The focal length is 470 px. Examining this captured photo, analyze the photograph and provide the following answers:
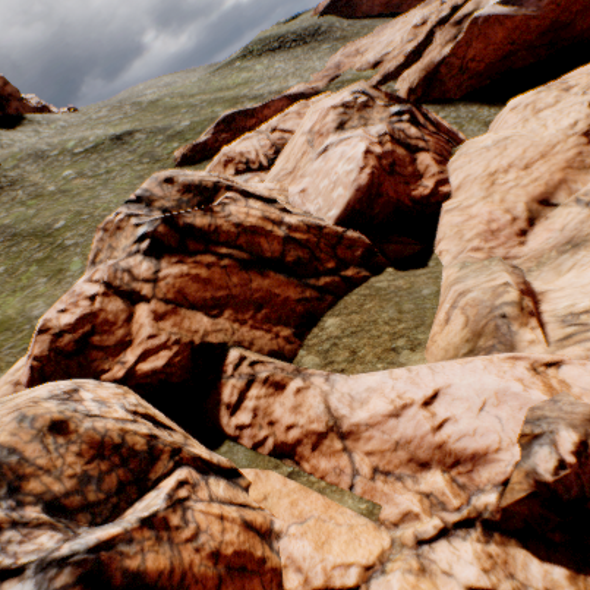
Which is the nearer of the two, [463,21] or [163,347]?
[163,347]

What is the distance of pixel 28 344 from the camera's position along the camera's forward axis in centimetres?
2544

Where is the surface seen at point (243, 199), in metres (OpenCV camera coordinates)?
(-2.69, -4.78, 24.56)

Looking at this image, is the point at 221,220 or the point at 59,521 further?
the point at 221,220

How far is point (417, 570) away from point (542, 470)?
3966 millimetres

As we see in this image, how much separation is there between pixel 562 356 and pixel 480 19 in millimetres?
34476

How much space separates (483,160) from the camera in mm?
26773

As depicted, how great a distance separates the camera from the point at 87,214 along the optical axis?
129ft

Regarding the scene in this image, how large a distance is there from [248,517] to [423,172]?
2159 cm

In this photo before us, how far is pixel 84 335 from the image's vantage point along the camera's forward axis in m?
18.9

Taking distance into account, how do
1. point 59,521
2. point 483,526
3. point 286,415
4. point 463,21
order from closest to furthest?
1. point 59,521
2. point 483,526
3. point 286,415
4. point 463,21

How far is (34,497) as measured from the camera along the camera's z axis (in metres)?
10.8

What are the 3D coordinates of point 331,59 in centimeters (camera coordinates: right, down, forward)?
(450, -2985, 6358)

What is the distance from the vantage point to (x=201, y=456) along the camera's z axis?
553 inches

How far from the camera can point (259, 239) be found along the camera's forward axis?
887 inches

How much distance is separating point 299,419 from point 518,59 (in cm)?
3980

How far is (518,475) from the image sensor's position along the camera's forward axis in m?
11.9

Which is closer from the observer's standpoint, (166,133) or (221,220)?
(221,220)

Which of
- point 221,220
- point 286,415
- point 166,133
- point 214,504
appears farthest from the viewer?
point 166,133

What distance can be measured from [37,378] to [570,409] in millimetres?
18205

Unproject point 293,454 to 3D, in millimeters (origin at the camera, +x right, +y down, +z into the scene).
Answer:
(-71, 5566, 15775)

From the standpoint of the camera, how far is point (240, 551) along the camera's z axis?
11759mm

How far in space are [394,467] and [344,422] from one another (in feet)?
7.34
